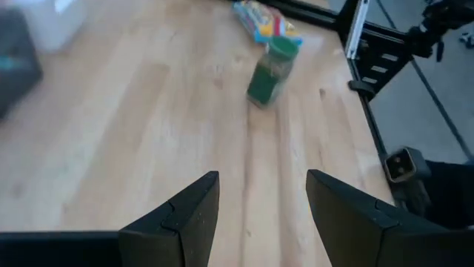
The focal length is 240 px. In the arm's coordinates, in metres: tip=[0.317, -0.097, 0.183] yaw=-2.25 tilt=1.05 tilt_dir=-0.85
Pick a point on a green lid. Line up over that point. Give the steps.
Green lid: pixel (284, 50)
Where the gripper would land: (200, 262)
Error right in the image ≈ 0.069 m
Error up in the image ≈ 0.234 m
Image right, in the arm's axes = (cos(yaw), sin(yaw)) = (cos(-2.25), sin(-2.25)) = (-0.628, -0.778)
Image up, in the arm's axes = (-sin(yaw), cos(yaw)) = (0.778, -0.628)
Move = error right × image right + error up × image up = 0.069 × (-0.628, -0.778) + 0.234 × (0.778, -0.628) = (0.139, -0.201) m
Goal = tip + move = (0.317, -0.097) + (0.139, -0.201) = (0.456, -0.298) m
Length of the move = √(0.139² + (-0.201)²) = 0.244 m
Lined up already (within 0.02 m)? 0.244 ≥ 0.02, so no
